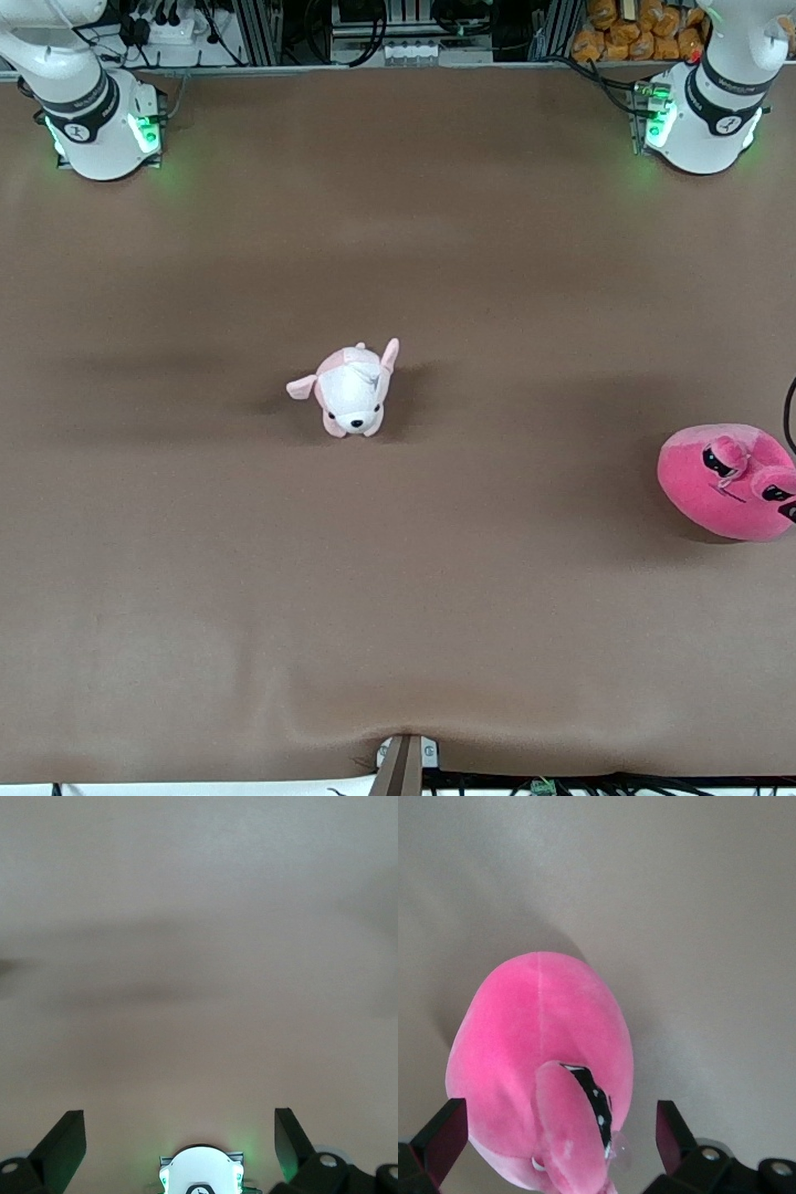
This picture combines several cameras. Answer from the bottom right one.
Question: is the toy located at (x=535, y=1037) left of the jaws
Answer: yes

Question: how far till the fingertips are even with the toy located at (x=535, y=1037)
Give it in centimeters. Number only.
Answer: 2.2

